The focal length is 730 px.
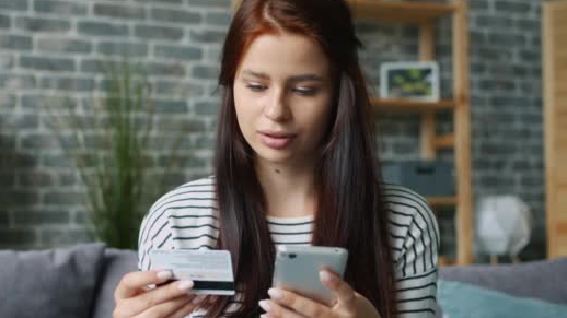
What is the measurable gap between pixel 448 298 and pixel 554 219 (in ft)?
6.88

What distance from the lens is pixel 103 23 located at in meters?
3.39

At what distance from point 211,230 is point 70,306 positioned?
65 cm

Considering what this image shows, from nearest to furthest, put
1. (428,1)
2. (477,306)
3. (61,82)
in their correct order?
(477,306) → (61,82) → (428,1)

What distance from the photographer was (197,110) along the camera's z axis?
3.52 metres

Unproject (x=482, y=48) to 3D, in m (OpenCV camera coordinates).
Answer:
(1.10, -0.61, 4.06)

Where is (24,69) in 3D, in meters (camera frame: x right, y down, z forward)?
(-1.17, -0.40, 3.25)

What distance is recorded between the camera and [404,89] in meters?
3.68

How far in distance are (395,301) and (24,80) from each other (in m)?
2.48

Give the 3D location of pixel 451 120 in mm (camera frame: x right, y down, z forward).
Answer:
(905, -206, 3931)

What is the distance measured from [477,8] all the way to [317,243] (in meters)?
3.10

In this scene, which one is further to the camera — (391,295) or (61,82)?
(61,82)

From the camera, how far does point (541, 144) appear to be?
4143mm

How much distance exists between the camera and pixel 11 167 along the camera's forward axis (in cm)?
322

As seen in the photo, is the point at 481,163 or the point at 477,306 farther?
the point at 481,163

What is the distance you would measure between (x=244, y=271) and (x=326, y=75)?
369 mm

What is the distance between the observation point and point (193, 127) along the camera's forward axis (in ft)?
11.5

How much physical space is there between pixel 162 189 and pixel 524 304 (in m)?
2.04

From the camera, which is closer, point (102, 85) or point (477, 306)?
point (477, 306)

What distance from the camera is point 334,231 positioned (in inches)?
50.5

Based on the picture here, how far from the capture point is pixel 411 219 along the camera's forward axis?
1.32 meters

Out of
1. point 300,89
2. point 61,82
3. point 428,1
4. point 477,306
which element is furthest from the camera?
point 428,1

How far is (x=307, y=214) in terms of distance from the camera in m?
1.33
